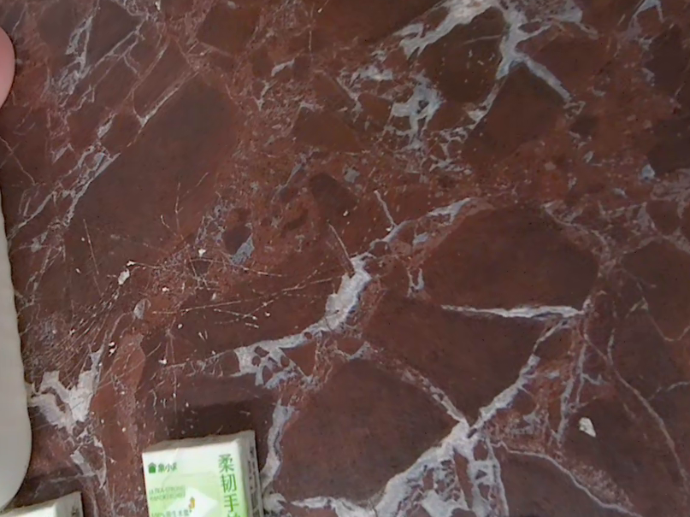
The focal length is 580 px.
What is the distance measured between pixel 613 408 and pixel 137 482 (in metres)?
0.237

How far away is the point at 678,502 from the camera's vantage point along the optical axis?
0.281 metres

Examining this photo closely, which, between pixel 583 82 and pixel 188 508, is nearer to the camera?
pixel 188 508

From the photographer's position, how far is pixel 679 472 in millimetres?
282

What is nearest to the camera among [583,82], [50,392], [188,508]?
[188,508]

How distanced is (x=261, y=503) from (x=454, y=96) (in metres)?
0.219

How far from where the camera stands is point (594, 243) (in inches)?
11.69

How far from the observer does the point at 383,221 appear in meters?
0.312

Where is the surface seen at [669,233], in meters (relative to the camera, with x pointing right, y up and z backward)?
(0.138, 0.012, -0.293)

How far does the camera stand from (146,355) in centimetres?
32.3

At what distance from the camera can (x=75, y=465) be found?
32.1 cm

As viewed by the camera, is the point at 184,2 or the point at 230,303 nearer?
the point at 230,303

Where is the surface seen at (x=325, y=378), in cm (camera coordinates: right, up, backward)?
(-1.4, -5.7, -30.7)

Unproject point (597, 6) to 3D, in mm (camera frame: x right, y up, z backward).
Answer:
(119, 117, -309)

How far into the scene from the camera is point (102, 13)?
0.356 metres

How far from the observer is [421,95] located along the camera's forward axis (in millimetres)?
317

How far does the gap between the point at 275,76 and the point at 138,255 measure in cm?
13.0

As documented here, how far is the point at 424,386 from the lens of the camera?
300 millimetres

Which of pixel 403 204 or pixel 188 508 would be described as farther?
pixel 403 204

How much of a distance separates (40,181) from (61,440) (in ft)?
0.507

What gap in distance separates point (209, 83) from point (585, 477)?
26.6 cm

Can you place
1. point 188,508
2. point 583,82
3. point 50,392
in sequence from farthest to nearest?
point 50,392 → point 583,82 → point 188,508

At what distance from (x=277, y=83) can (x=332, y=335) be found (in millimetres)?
138
